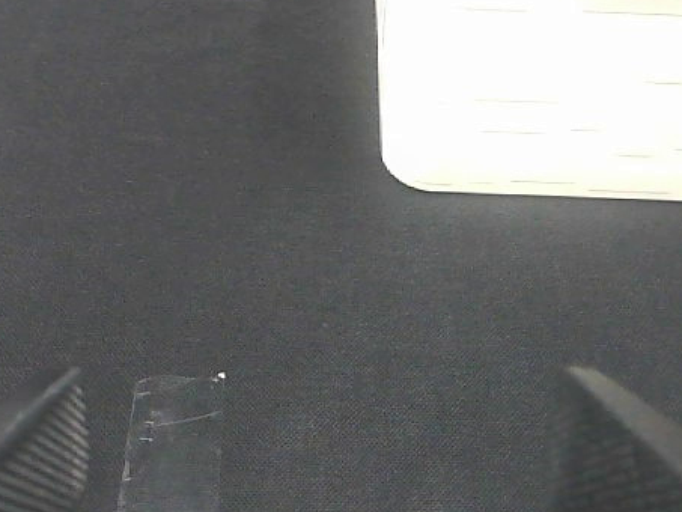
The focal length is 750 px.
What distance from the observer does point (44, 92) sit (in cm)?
48.3

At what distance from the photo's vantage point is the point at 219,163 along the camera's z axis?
45.0cm

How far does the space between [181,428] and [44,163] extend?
7.74 inches

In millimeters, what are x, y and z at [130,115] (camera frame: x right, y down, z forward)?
(-134, -89, 473)

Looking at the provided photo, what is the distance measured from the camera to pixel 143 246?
1.339 feet

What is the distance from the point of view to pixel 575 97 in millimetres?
373

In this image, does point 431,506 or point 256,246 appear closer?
point 431,506

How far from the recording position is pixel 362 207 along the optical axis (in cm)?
43.3

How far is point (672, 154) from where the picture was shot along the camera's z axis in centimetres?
40.7

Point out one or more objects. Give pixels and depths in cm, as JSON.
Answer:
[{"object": "white bin", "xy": [574, 44], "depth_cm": 34.5}]

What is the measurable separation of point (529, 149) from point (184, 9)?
285 mm

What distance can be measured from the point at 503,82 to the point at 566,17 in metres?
0.044

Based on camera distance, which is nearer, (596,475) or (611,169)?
(596,475)

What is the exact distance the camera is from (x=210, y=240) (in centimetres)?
41.3

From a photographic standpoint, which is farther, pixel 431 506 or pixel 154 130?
pixel 154 130

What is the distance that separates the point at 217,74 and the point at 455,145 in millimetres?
184

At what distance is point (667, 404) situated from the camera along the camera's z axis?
36.2cm

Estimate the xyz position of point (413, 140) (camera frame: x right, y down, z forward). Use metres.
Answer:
(0.039, -0.063, 0.409)
